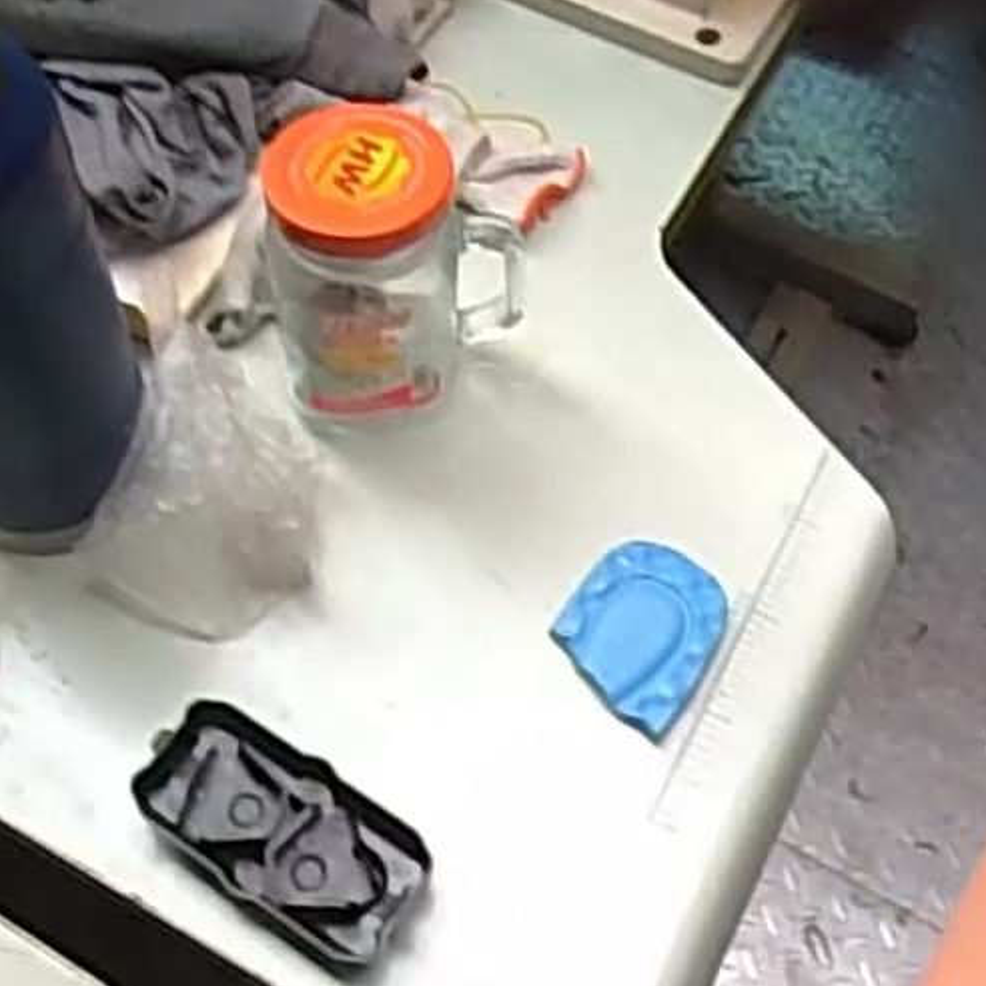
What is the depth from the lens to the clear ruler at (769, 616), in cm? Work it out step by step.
Opposite edges: (869, 485), (686, 838)
True size across the line of sight ≈ 16.4 cm
Size in the image = √((869 − 686)² + (838 − 485)²) = 398 px
Focal length ≈ 1420 px
Distance = focal length × true size ÷ size in the image = 1420 × 16.4 ÷ 398 = 58.5 cm
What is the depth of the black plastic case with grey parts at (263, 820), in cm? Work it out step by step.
Opposite edges: (158, 740), (408, 920)
True size across the line of sight ≈ 11.4 cm
Size in the image = √((408 − 158)² + (920 − 740)²) = 308 px
Distance = focal length × true size ÷ size in the image = 1420 × 11.4 ÷ 308 = 52.6 cm
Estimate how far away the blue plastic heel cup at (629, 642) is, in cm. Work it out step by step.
Opposite edges: (707, 570), (604, 707)
True size across the line of sight ≈ 7.1 cm
Size in the image = √((707 − 604)² + (707 − 570)²) = 171 px
Distance = focal length × true size ÷ size in the image = 1420 × 7.1 ÷ 171 = 59.0 cm
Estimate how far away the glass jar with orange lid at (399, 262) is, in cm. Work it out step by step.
Opposite edges: (391, 104), (391, 418)
True size across the line of sight ≈ 13.2 cm
Size in the image = 418 − 104 = 314 px
Distance = focal length × true size ÷ size in the image = 1420 × 13.2 ÷ 314 = 59.7 cm
